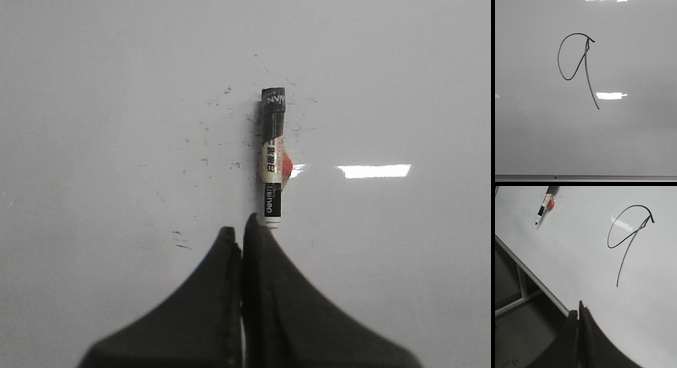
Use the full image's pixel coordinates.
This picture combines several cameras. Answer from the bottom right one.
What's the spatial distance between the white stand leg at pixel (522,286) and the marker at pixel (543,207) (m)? Approx. 0.778 meters
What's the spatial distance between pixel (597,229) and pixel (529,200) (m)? Approx. 0.298 meters
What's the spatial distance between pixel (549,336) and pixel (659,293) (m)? Approx. 0.981 meters
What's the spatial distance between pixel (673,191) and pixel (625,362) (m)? Approx. 0.376 meters
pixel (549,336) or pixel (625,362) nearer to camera Pixel (625,362)
